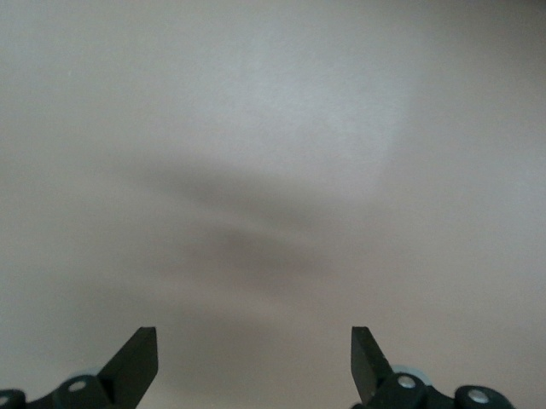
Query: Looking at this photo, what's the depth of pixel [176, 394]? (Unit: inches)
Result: It's about 18.2 inches away.
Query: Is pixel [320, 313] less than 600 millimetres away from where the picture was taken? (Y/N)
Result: Y
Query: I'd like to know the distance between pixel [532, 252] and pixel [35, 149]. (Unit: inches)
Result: Looks like 25.2 inches.
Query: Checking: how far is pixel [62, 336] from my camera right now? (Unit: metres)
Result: The depth is 0.444 metres.
